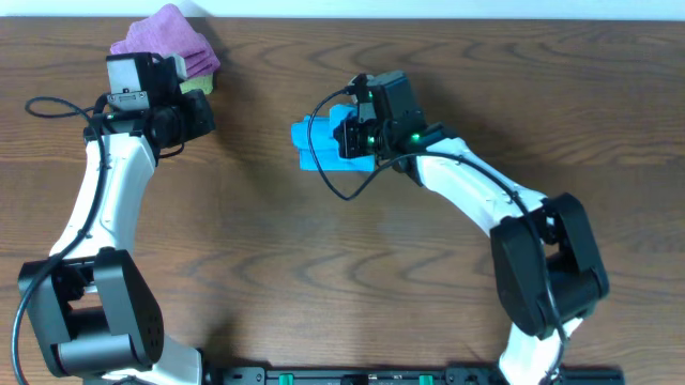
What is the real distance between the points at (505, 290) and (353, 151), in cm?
36.2
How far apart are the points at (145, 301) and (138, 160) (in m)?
0.166
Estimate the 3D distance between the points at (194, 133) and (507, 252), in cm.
50.2
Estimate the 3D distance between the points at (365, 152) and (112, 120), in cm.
37.8
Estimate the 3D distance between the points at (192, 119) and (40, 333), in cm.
38.7
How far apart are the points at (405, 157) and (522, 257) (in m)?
0.233
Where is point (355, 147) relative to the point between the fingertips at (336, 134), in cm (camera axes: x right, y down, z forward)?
3.2, 3.2, -9.3
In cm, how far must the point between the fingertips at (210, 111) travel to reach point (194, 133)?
10.4
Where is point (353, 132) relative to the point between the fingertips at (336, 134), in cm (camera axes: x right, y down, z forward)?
2.9, 0.8, -10.0
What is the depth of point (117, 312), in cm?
43.5
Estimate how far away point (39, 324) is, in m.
0.431
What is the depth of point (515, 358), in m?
0.629
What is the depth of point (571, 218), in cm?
47.3
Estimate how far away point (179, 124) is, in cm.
70.5
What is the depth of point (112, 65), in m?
0.613
